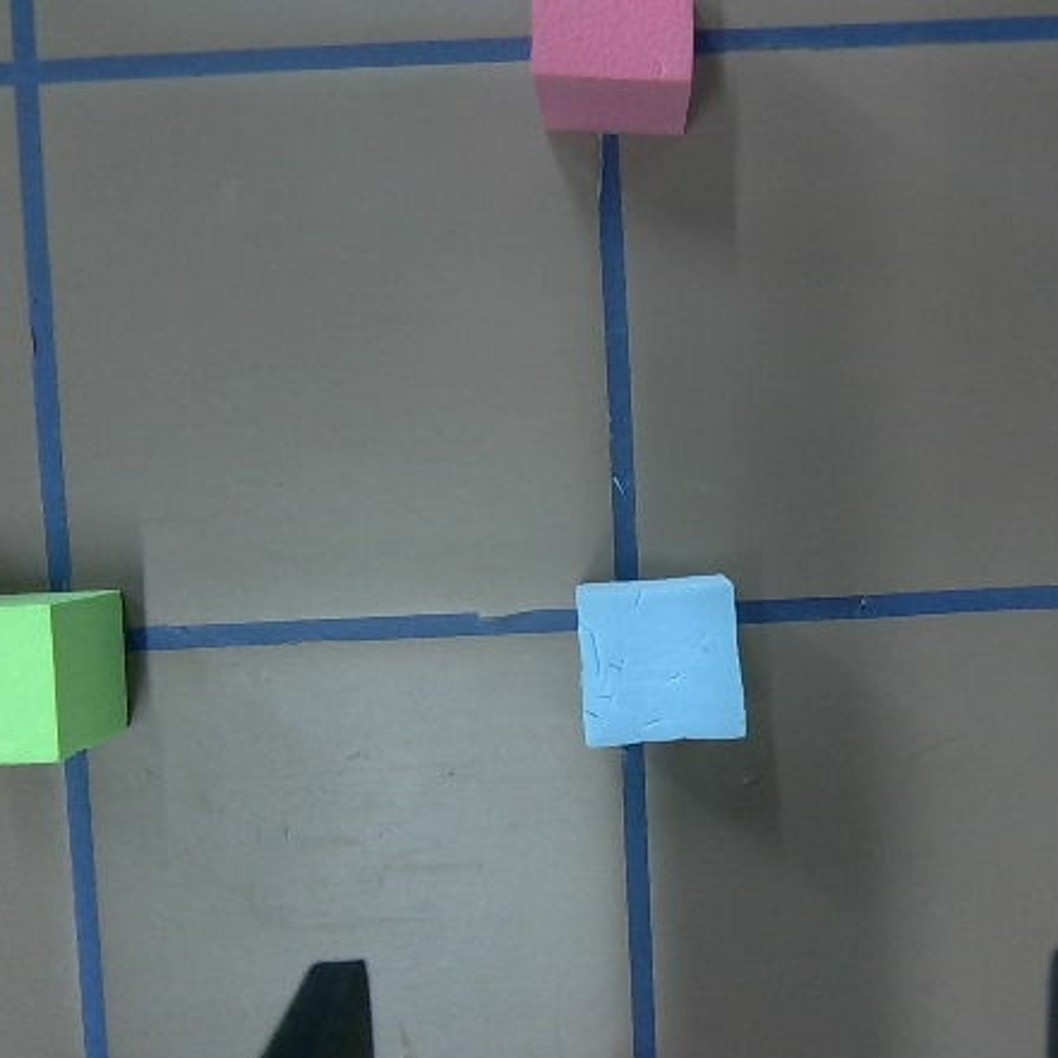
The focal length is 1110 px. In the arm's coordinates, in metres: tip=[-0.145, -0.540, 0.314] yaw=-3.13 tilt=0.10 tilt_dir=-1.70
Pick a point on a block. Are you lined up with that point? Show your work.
Block: at (3, 677)
Going straight down, the gripper lands at: (646, 722)
Error right in the picture ≈ -0.240 m
Error up in the picture ≈ 0.022 m
Picture right, in the arm's axes = (cos(yaw), sin(yaw)) = (cos(-3.13), sin(-3.13)) = (-1.000, -0.012)
Picture up, in the arm's axes = (-sin(yaw), cos(yaw)) = (0.012, -1.000)
Move = error right · picture right + error up · picture up = -0.240 · (-1.000, -0.012) + 0.022 · (0.012, -1.000) = (0.240, -0.019) m
Target = tip + move = (-0.145, -0.540) + (0.240, -0.019) = (0.095, -0.559) m
Distance to move = √(0.240² + (-0.019)²) = 0.241 m
Lined up (within 0.02 m)? 0.241 ≥ 0.02, so no
